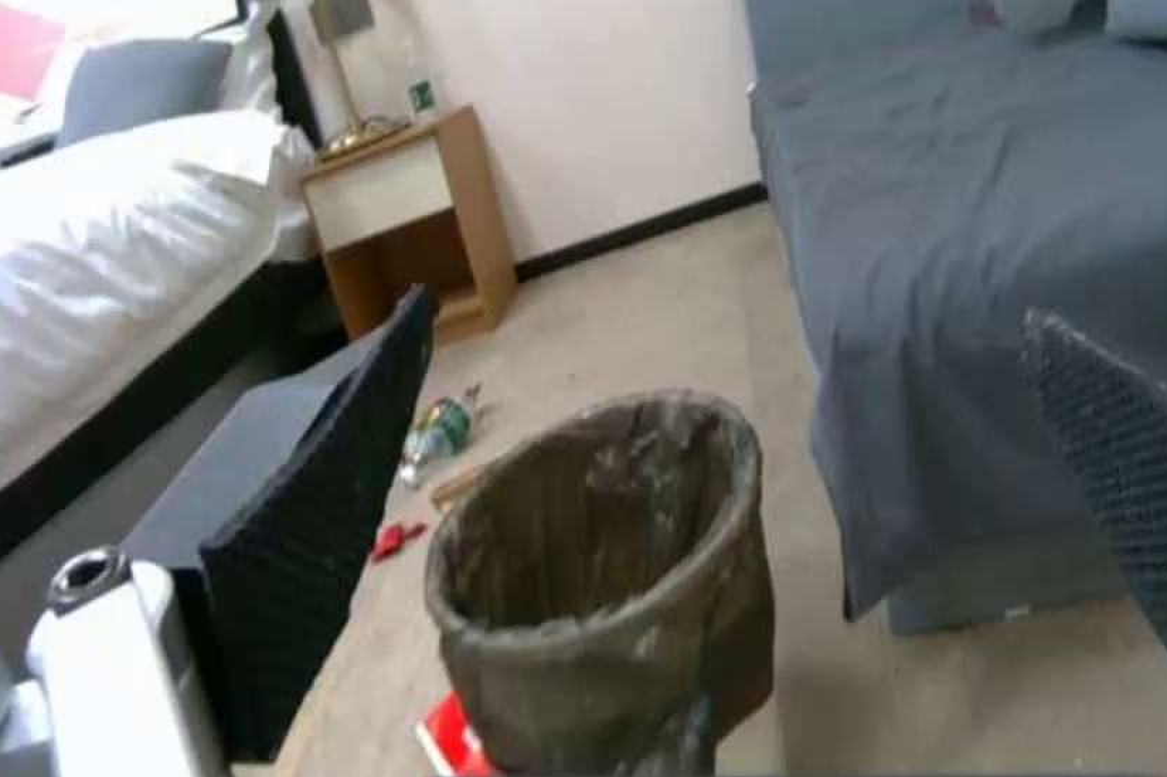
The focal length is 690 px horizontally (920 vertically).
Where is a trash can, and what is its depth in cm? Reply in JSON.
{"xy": [613, 670], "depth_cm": 39.4}
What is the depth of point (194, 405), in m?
1.381
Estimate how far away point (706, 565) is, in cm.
41.2
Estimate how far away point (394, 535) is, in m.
1.104
